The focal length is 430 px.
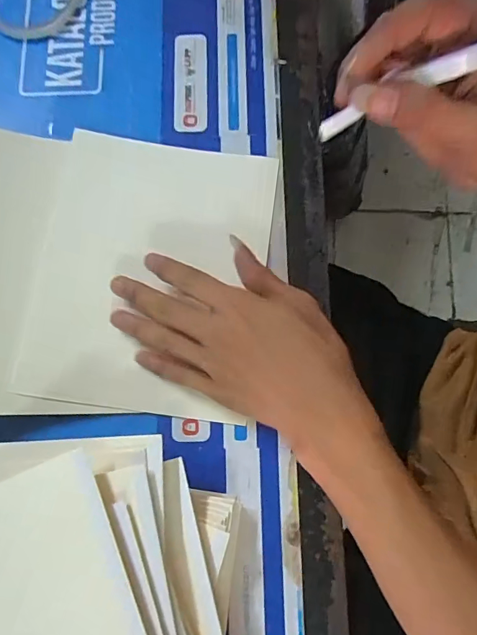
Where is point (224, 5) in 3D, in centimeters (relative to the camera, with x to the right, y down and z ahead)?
(-1.3, -26.7, 40.3)

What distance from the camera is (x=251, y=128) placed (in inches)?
14.33

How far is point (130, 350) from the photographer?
12.21 inches

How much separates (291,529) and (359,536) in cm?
5.0

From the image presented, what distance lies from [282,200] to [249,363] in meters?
0.155

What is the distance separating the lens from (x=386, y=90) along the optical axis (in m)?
0.237

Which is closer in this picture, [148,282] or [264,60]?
[148,282]

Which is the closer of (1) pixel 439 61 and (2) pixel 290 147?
(1) pixel 439 61

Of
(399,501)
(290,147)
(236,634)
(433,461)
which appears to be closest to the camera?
(399,501)

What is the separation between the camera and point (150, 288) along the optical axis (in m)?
0.297

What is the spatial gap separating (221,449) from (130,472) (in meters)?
0.071

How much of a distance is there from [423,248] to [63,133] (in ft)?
3.295

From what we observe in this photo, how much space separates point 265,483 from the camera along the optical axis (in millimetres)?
285

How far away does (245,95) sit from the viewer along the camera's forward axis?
374mm

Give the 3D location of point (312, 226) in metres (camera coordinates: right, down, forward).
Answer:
(0.057, -0.069, 0.344)

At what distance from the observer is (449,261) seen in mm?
1137

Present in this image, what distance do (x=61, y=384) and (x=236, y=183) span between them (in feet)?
0.666

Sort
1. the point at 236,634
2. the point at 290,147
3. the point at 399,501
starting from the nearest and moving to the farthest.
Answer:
1. the point at 399,501
2. the point at 236,634
3. the point at 290,147

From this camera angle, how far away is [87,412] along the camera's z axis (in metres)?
0.291

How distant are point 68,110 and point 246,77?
15.0 centimetres

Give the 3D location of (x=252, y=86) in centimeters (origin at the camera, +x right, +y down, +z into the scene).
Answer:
(1.1, -18.9, 37.9)

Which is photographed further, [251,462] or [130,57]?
[130,57]

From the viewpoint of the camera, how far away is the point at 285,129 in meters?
0.368
